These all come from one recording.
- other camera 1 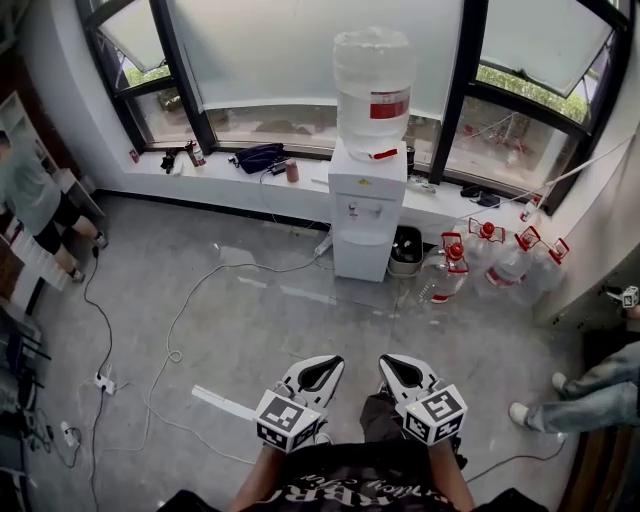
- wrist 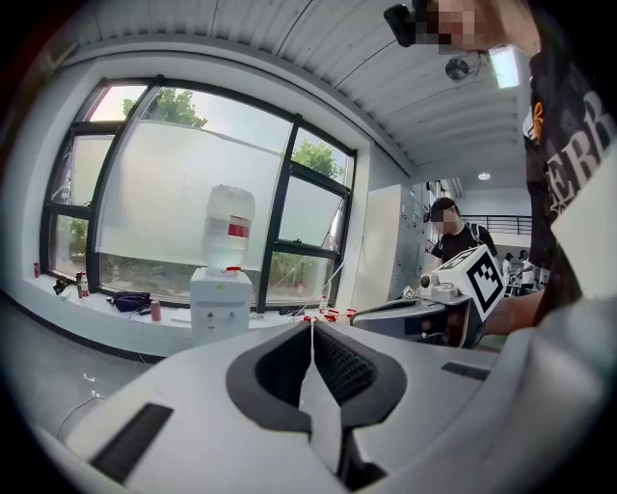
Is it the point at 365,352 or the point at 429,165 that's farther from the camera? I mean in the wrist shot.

The point at 429,165

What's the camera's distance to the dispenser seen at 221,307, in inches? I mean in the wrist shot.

25.4 inches

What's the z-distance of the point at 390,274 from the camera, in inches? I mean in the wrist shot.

49.8 inches

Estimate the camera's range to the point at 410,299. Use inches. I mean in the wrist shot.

7.3 inches

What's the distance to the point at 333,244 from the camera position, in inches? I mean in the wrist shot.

73.3 inches

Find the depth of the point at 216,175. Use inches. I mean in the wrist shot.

43.6 inches

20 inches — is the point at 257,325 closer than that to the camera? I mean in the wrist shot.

No

